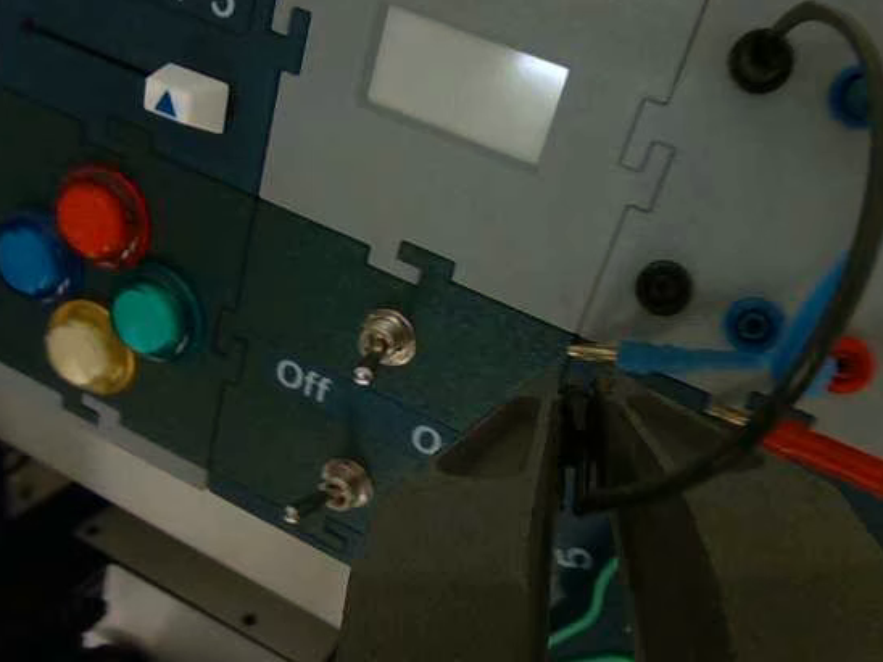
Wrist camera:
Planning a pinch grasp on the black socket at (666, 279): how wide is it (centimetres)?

About 1.4 cm.

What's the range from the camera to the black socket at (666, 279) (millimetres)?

About 169 mm.

